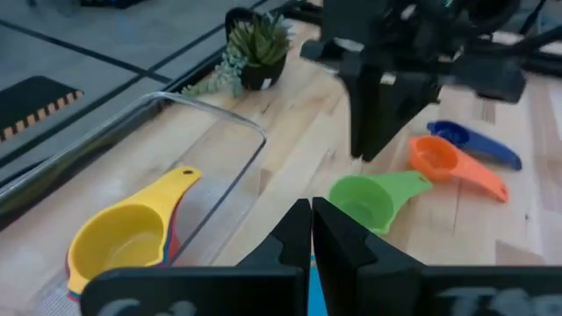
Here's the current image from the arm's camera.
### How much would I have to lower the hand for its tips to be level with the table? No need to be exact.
~19 cm

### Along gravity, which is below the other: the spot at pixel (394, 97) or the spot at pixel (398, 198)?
the spot at pixel (398, 198)

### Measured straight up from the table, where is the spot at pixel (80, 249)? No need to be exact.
~6 cm

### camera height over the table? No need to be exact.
~28 cm

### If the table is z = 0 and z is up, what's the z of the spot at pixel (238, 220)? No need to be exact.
~0 cm

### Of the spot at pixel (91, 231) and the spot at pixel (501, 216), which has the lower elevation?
the spot at pixel (501, 216)

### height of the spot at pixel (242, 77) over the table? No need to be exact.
~3 cm

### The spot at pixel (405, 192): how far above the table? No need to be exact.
~3 cm

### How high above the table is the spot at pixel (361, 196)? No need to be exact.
~2 cm

